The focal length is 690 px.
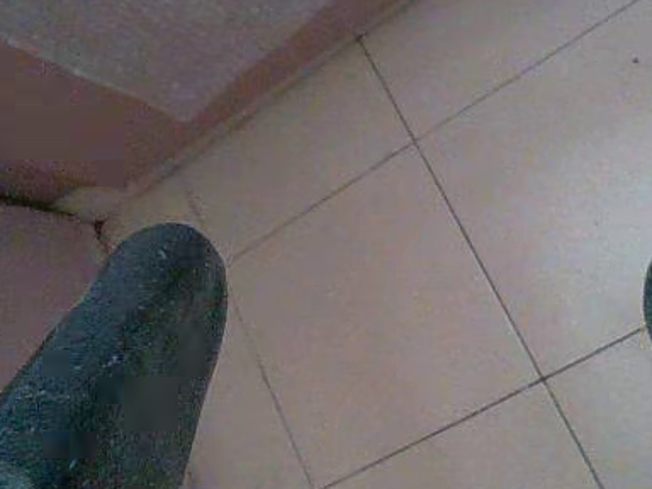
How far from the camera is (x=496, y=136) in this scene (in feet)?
2.375

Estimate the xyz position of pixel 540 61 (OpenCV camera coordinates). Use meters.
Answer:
(0.230, -0.196, 0.707)

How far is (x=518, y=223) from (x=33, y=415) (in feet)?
2.236

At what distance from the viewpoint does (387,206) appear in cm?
77.4

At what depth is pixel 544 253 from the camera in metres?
0.688

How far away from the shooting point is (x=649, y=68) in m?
0.654

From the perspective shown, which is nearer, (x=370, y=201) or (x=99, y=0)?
(x=99, y=0)

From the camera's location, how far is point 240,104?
0.801 m

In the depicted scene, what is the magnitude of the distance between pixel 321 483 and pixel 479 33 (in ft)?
1.776

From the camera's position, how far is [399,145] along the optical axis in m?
0.775

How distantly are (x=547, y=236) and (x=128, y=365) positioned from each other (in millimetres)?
667

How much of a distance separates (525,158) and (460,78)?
12.0 centimetres

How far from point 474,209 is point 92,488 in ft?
2.270

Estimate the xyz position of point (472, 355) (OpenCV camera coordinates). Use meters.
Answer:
(0.157, 0.119, 0.713)

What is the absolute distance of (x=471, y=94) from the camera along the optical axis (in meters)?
0.742

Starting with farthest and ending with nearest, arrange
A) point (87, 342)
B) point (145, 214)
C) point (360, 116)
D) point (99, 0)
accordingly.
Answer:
1. point (145, 214)
2. point (360, 116)
3. point (99, 0)
4. point (87, 342)

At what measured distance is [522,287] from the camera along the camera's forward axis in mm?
696

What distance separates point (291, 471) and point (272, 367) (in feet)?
0.402

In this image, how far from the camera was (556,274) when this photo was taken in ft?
2.233

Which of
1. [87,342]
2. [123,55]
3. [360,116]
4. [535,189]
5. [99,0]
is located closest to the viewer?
[87,342]

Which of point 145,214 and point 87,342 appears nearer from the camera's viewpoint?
point 87,342

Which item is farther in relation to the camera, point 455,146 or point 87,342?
point 455,146

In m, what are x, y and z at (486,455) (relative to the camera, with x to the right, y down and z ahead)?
(0.167, 0.220, 0.695)
